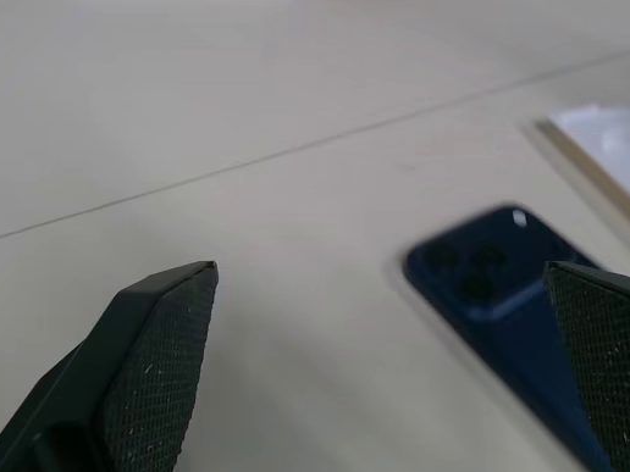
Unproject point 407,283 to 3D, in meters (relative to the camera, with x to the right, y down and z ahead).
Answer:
(0.036, 0.019, 0.189)

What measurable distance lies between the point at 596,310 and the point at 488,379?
9.0cm

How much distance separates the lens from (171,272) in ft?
0.303

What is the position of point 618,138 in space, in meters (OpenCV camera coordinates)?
(0.184, -0.059, 0.281)

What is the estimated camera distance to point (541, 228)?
8.05 inches

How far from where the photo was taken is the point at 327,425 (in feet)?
0.469

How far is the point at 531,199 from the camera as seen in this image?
233 millimetres

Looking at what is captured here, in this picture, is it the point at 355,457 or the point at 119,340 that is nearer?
the point at 119,340

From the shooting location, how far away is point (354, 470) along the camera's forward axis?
0.135m

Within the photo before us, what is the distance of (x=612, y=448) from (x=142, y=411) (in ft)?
0.238

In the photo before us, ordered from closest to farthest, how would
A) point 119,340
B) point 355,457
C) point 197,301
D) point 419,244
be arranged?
point 119,340 → point 197,301 → point 355,457 → point 419,244

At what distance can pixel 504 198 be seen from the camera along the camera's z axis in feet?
0.761

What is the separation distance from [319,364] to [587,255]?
0.436 feet

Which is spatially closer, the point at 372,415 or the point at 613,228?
the point at 372,415

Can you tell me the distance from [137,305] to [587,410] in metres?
0.078

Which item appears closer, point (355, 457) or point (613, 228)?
point (355, 457)

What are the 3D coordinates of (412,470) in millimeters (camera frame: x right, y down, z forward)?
(28, 69, 139)

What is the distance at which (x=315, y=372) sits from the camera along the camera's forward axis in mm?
156

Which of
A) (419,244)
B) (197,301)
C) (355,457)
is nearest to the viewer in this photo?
(197,301)

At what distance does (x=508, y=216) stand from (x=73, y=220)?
17.8cm

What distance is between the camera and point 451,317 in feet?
0.572

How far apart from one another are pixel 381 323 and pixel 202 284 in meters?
0.095

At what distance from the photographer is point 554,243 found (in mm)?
198
